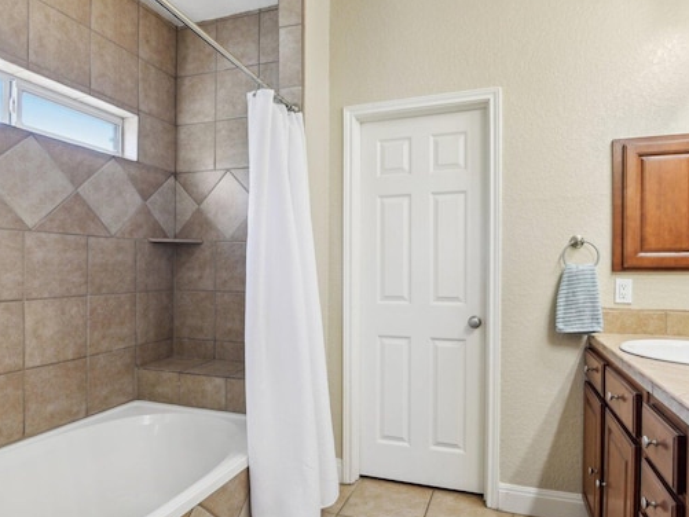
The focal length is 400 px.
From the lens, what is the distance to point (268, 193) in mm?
1699

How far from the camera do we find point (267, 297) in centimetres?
169

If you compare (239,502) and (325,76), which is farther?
(325,76)

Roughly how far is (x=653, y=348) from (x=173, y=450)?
2.21 m

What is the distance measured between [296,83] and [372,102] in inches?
16.6

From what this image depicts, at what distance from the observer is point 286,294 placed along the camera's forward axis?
5.50 feet

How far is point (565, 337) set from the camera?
1849 millimetres

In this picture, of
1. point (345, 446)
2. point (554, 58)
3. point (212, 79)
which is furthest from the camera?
point (212, 79)

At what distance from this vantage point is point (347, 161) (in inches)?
88.3

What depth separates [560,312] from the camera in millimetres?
1802

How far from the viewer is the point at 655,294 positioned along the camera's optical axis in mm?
1727

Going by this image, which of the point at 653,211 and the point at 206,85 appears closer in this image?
the point at 653,211

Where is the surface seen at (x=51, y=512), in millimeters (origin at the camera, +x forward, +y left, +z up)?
(1672, 1173, -1023)

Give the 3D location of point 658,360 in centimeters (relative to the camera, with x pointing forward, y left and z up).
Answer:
(122, -100, -33)

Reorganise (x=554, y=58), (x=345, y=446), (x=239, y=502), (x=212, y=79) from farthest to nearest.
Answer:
(x=212, y=79)
(x=345, y=446)
(x=554, y=58)
(x=239, y=502)

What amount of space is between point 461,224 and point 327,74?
3.69ft

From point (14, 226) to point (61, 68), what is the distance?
2.77 feet

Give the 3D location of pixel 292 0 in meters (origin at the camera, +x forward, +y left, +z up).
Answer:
(2.07, 0.26, 1.29)

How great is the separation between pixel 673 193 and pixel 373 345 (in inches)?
62.9

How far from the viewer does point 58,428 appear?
1945 millimetres

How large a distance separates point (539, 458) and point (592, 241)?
3.52 feet

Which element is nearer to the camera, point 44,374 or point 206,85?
point 44,374

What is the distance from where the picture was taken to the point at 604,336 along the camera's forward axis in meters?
1.71
